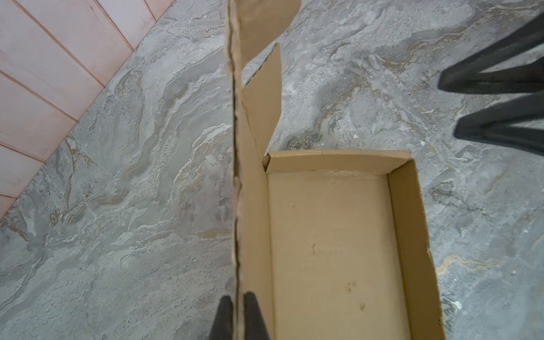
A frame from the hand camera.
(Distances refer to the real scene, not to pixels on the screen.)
The distance separating point [363, 264] and point [390, 113] is roughly 7.8 inches.
The vector from point [451, 163] to point [333, 81] has a length of 7.2 inches.
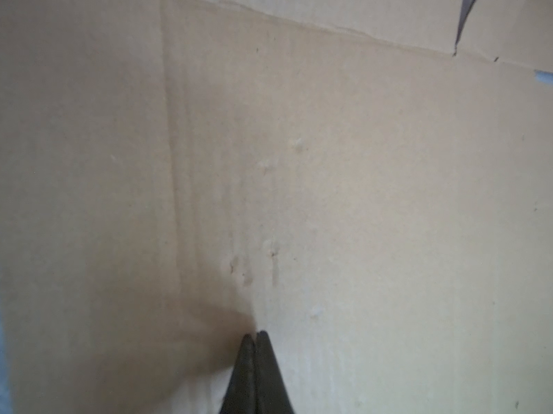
The distance separating point [457, 109] and point [166, 70] is roughly 6.6 inches.
The vector from point [358, 41] to point [73, 378] has a length of 7.1 inches.
